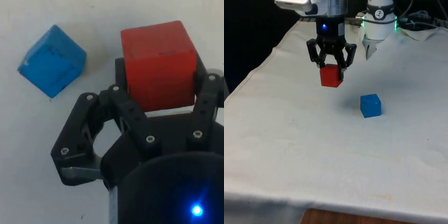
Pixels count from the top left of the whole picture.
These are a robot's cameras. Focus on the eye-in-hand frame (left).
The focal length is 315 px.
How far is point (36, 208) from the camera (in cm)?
54.8
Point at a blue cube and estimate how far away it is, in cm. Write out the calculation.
Location: (52, 60)
Edges: (33, 84), (73, 41)
Size in the image = √((73 - 33)² + (84 - 41)²) = 59 px
True size ≈ 6.8 cm
Distance = focal length × true size / size in the image = 315 × 6.8 / 59 = 36.3 cm
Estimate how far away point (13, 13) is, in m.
0.353
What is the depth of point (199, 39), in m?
0.367
